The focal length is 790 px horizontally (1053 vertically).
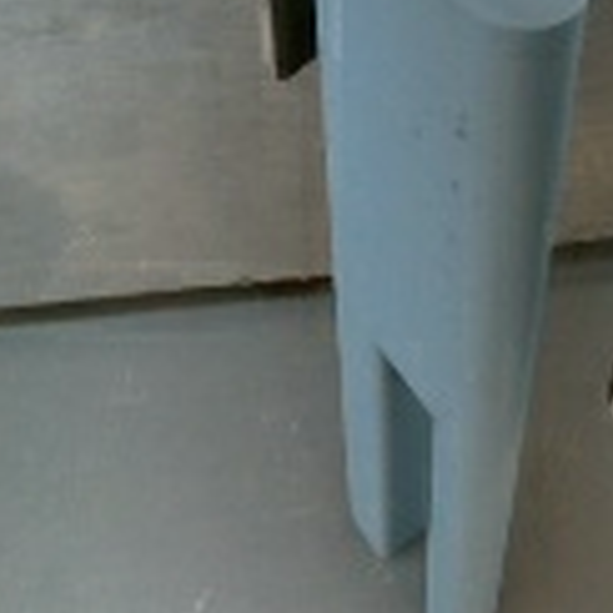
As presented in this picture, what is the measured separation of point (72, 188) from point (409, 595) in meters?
0.16

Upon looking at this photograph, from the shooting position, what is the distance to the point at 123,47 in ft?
0.92

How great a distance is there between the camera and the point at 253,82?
0.915ft

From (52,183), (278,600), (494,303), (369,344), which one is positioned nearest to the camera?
(494,303)

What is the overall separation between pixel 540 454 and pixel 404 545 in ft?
0.17

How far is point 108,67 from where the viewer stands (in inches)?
11.03

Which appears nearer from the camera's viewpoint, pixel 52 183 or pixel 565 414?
pixel 565 414

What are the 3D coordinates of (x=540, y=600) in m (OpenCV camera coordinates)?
(0.068, 0.064, 0.219)

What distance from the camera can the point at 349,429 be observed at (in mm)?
213

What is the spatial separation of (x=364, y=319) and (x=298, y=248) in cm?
11.1

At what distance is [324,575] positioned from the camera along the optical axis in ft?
0.76

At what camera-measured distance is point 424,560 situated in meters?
0.23

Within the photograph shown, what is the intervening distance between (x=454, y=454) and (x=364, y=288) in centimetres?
3.3

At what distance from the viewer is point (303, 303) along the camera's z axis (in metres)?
0.29

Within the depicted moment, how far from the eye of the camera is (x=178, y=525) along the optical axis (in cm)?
24.5

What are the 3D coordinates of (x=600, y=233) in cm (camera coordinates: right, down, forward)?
(10.9, -2.0, 28.2)

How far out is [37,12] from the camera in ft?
0.92

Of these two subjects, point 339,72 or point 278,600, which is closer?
point 339,72

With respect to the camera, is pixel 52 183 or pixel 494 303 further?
pixel 52 183

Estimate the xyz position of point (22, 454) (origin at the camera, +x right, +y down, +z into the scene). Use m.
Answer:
(-0.090, 0.036, 0.265)

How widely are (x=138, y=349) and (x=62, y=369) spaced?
0.03m

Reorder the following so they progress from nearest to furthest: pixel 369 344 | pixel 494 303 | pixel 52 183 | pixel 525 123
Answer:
pixel 525 123, pixel 494 303, pixel 369 344, pixel 52 183

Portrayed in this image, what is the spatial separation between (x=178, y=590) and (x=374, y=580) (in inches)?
2.25
